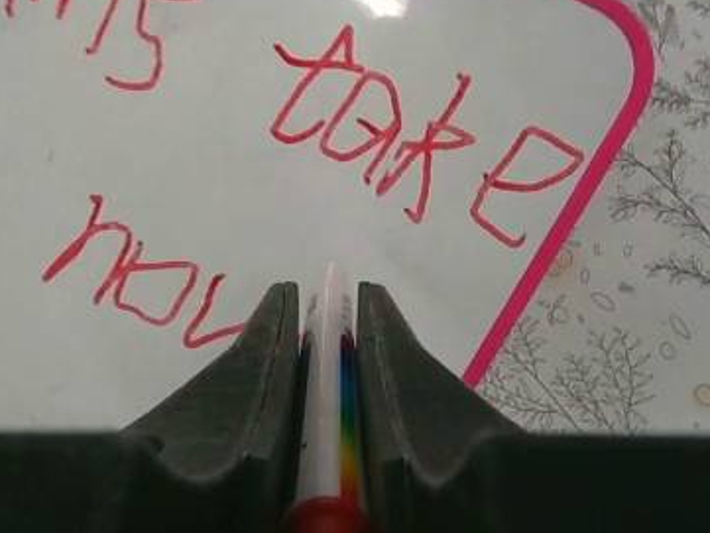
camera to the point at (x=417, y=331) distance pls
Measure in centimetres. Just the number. 25.1
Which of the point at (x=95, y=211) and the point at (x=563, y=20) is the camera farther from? point at (x=95, y=211)
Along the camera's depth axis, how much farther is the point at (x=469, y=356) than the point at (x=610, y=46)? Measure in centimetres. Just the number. 3.5
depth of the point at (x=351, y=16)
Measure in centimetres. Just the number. 22.3
